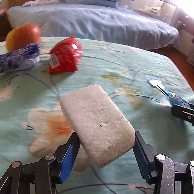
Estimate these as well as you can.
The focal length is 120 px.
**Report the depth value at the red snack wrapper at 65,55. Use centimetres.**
Approximately 20.2 centimetres.

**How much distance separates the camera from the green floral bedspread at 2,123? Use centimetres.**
Around 13.1 centimetres.

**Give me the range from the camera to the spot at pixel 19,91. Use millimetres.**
It's about 175 millimetres away.

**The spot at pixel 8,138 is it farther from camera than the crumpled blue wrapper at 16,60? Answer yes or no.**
no

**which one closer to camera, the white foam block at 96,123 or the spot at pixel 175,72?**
The white foam block at 96,123 is closest.

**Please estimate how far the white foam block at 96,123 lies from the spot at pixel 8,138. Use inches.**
It comes to 4.7 inches.

